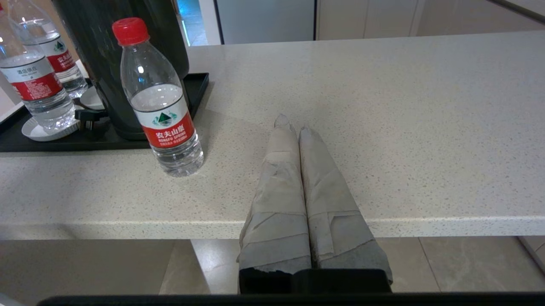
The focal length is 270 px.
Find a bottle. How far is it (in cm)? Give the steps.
Position in the image: (150, 80)
Opposite edges: (119, 20), (194, 172)
Size in pixels = sqrt((194 - 119)**2 + (172 - 20)**2) = 169 px
Real size ~ 20.2 cm
Distance from the camera = focal length * real size / size in pixels = 270 * 20.2 / 169 = 32.3 cm
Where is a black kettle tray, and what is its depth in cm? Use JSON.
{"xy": [82, 140], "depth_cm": 46.9}
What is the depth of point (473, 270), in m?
1.10
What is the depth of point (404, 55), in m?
0.64
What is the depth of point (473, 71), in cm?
56.7
